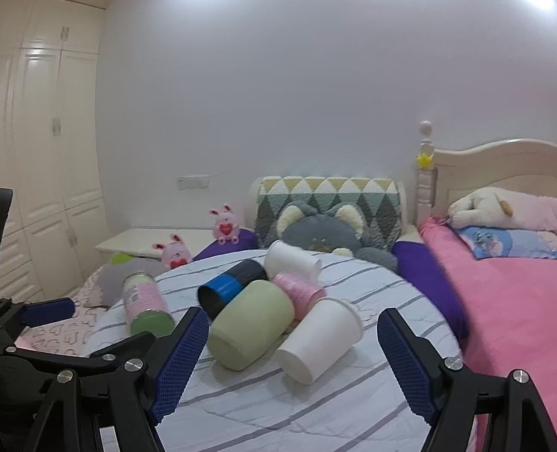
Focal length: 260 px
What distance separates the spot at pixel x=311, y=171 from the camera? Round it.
1.3 m

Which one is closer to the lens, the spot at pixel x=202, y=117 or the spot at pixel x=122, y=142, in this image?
the spot at pixel x=202, y=117

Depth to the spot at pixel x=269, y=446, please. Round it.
0.2 m

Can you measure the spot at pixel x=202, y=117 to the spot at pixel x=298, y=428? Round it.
1.5 m

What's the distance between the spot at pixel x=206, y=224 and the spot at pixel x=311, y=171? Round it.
0.7 m

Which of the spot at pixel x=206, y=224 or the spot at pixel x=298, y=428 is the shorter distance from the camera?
the spot at pixel x=298, y=428

